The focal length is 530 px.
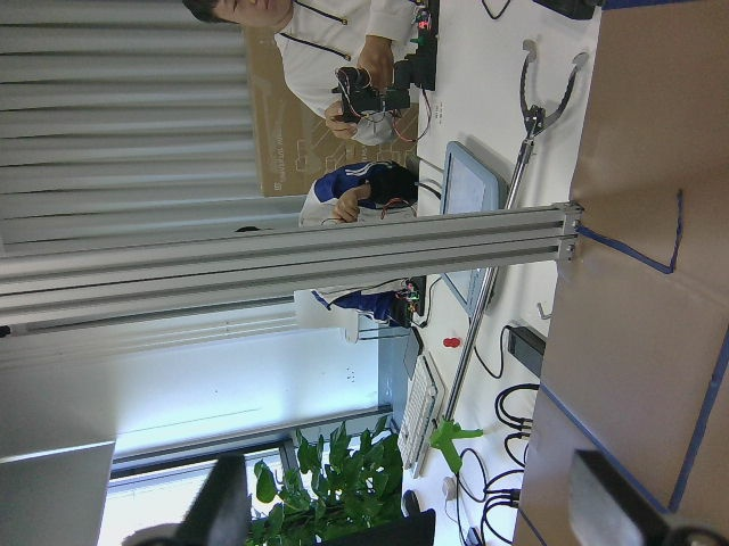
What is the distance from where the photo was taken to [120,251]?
1.605ft

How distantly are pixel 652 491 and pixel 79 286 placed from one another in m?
0.616

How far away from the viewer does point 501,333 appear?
3.172 feet

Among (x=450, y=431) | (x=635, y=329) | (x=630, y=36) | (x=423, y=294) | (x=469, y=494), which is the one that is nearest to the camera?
(x=630, y=36)

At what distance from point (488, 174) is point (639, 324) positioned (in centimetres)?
42.0

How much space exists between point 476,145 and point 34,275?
772mm

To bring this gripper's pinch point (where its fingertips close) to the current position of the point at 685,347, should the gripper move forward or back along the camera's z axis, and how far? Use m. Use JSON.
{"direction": "forward", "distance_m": 0.343}

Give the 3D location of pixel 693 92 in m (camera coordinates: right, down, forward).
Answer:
(0.286, -0.159, 0.463)

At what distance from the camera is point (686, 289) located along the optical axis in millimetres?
494

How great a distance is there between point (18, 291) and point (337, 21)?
1177mm

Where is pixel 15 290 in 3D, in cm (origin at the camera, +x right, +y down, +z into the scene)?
(-30.8, 1.5, 46.2)

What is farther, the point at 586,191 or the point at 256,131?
the point at 256,131

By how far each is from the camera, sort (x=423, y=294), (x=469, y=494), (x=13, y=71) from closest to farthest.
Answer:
1. (x=469, y=494)
2. (x=423, y=294)
3. (x=13, y=71)

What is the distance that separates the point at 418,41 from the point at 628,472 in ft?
3.036

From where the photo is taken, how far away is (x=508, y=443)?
0.932m

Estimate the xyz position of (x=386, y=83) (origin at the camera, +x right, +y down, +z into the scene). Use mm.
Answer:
(48, -461, 1288)

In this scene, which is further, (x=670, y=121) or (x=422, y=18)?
(x=422, y=18)

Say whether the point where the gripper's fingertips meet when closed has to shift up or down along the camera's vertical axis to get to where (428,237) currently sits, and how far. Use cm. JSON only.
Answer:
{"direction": "up", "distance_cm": 9.7}

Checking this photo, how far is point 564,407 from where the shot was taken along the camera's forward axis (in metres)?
0.699

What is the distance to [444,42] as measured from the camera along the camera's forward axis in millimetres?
1078

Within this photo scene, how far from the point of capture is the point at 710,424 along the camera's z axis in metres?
0.485

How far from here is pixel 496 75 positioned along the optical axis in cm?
90.7

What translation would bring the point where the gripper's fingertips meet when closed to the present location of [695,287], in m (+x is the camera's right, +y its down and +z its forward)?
(0.289, -0.045, 0.324)

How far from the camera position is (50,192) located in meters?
3.091

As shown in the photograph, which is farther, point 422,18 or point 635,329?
point 422,18

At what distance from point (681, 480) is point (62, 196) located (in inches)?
133.81

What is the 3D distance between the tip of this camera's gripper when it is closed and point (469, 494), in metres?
1.145
